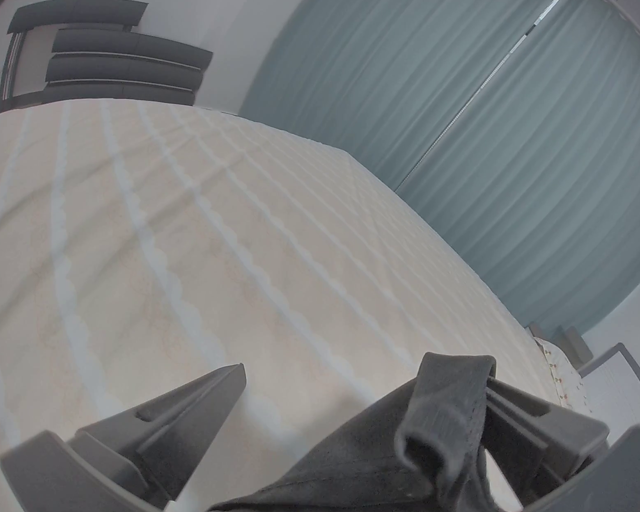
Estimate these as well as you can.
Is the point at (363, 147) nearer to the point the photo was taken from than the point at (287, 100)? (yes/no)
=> Yes.
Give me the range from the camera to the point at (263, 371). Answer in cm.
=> Around 14.0 centimetres.
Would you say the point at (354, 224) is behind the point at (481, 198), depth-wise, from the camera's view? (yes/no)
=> No.
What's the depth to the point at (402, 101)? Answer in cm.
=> Around 108.6 centimetres.
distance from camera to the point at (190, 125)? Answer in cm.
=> Around 35.7 centimetres.
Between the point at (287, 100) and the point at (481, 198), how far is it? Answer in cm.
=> Around 159.5 centimetres.
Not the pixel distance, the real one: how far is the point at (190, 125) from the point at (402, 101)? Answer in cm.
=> Around 125.9 centimetres.
